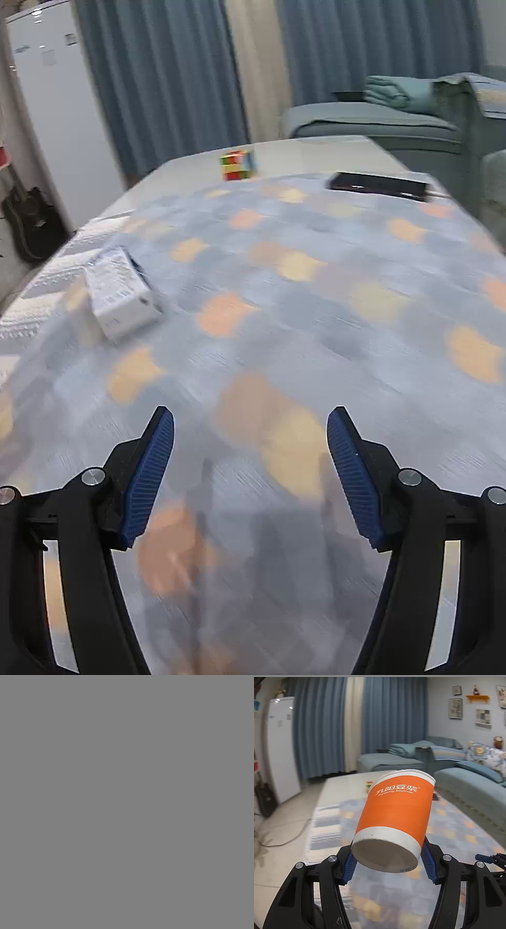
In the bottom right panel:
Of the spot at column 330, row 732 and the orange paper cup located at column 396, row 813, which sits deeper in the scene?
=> spot at column 330, row 732
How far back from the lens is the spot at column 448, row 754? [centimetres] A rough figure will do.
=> 120
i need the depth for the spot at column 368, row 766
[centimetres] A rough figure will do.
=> 130
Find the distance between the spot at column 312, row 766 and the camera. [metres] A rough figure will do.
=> 1.85
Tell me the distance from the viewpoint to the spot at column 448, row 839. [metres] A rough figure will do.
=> 0.35
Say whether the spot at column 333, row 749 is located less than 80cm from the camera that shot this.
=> nope
